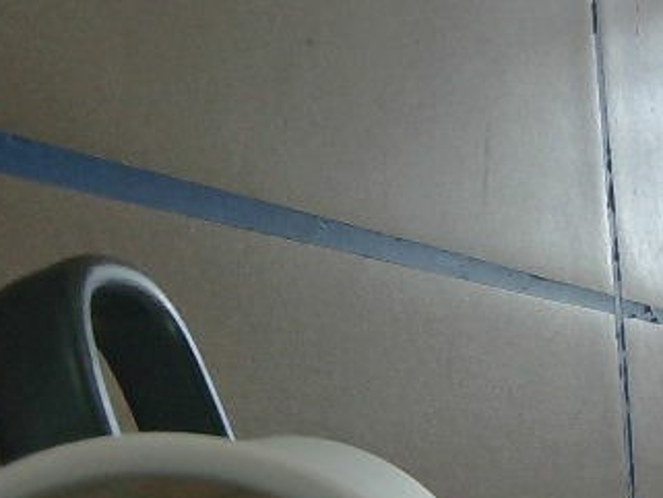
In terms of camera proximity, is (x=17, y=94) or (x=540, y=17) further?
(x=540, y=17)

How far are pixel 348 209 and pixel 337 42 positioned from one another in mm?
61

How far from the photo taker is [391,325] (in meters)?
0.35

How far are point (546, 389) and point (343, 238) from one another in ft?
0.52

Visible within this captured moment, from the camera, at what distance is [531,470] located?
0.42 meters

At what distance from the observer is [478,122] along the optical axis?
0.42m

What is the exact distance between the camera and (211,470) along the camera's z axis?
126 mm

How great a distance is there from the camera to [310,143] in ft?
1.06

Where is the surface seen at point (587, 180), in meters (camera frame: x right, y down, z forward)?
(0.139, -0.037, 0.510)

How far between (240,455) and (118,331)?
2.33 inches

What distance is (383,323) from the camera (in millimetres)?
346

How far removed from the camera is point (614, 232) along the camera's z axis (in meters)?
0.53

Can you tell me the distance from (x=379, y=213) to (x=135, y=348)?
0.593ft

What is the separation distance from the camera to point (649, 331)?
0.56m

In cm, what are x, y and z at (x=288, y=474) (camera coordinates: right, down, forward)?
(-0.5, 2.9, 12.9)

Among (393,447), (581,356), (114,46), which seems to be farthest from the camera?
(581,356)

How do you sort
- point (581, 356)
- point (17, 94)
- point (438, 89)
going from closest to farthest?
point (17, 94) → point (438, 89) → point (581, 356)

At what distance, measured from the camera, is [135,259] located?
26.1 cm

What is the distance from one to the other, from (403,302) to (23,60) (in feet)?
0.56

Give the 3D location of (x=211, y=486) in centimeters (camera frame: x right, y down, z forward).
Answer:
(-2.0, 4.0, 17.0)

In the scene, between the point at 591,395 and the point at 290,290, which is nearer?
the point at 290,290

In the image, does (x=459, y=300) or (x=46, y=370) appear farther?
(x=459, y=300)

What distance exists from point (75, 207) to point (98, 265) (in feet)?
0.34
